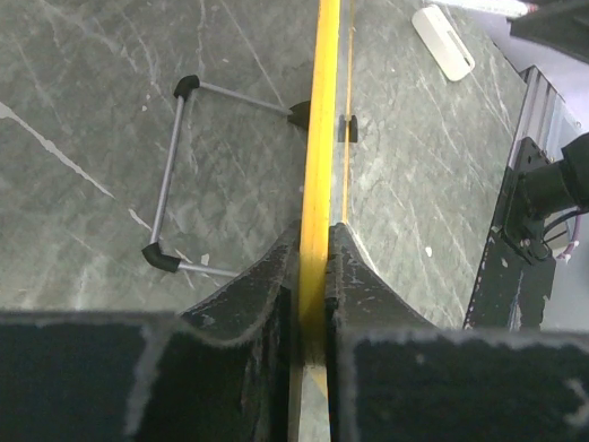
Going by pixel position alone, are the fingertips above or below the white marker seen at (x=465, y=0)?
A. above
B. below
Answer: B
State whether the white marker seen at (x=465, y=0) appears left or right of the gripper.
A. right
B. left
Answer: A
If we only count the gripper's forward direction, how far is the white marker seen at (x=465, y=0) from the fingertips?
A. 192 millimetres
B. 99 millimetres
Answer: A
